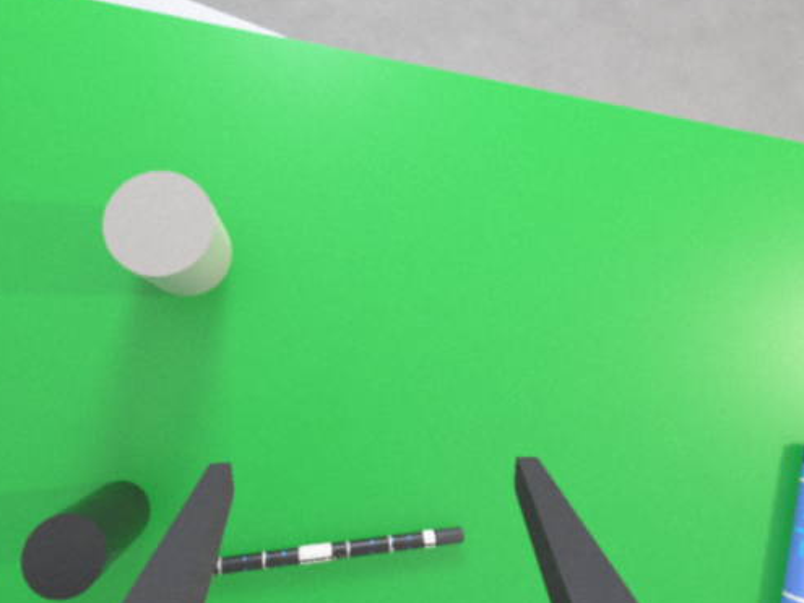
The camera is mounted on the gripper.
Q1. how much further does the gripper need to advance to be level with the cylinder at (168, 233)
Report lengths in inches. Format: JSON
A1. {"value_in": 4.1}

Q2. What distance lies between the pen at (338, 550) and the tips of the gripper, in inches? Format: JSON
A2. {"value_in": 5.9}

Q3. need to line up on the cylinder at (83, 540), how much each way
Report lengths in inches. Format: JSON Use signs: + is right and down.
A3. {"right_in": -4.0, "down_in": 2.5}

